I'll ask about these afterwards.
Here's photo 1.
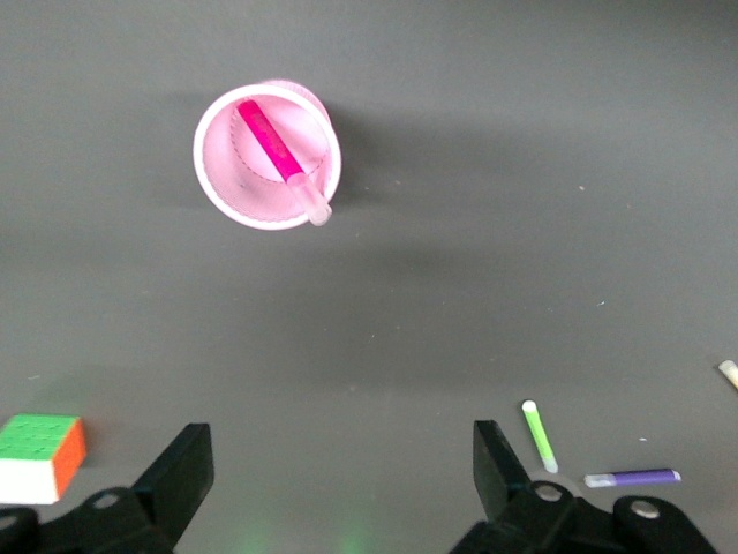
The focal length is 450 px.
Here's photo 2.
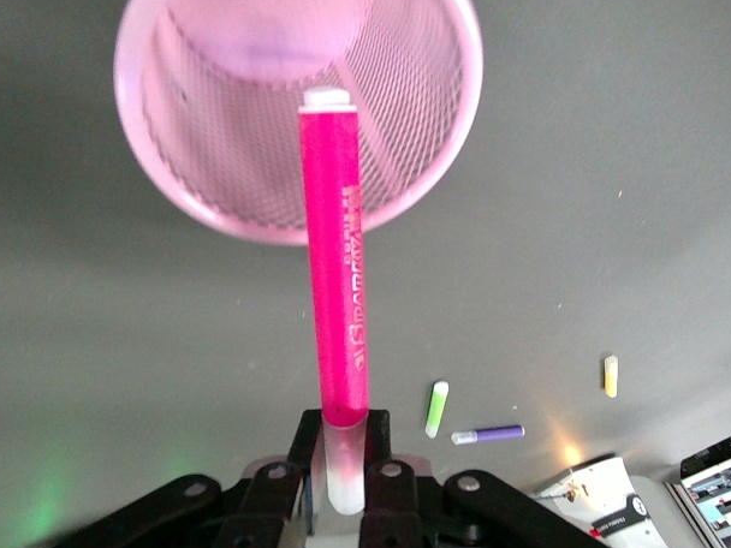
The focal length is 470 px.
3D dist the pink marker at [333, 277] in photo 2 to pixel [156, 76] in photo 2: 0.069 m.
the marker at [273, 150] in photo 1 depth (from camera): 0.309 m.
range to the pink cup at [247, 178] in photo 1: 0.348 m.
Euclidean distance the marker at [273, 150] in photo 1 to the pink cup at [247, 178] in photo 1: 0.051 m.
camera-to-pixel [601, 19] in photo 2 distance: 0.220 m.
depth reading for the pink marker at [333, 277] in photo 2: 0.123 m.
